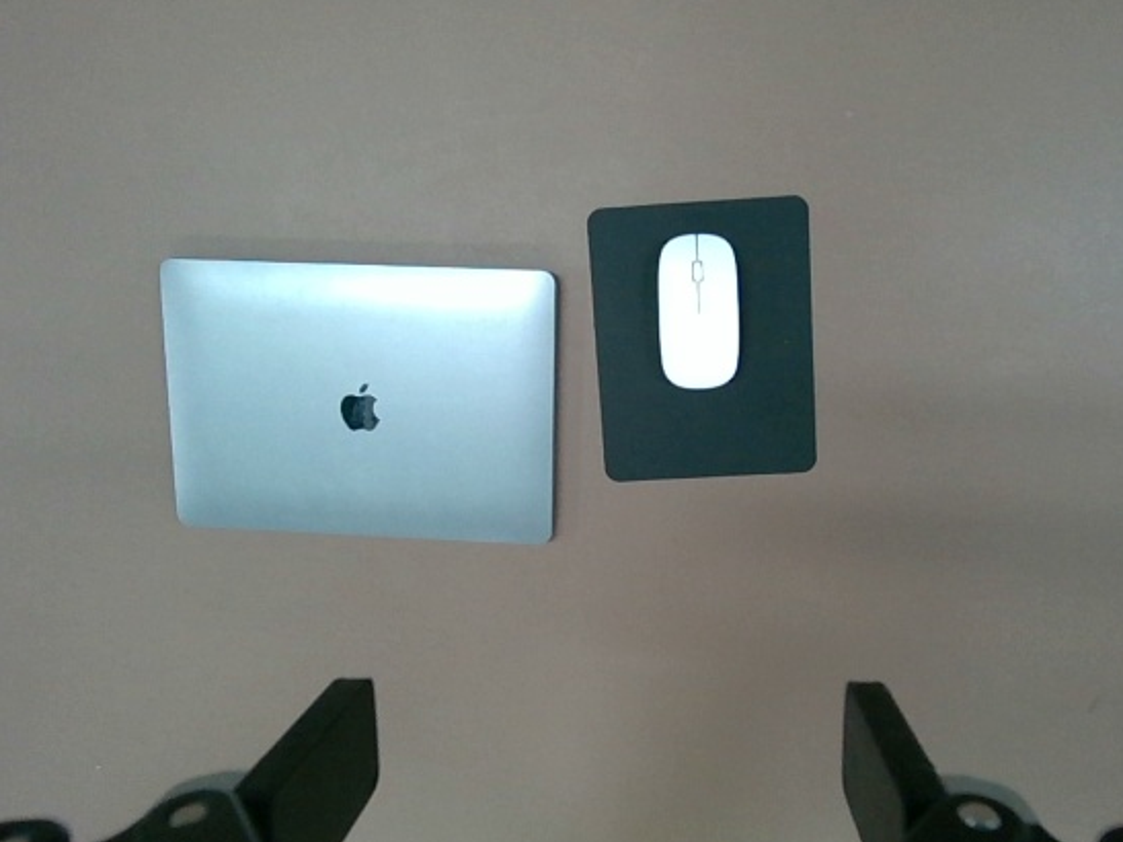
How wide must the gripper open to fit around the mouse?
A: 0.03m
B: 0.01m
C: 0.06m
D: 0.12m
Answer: C
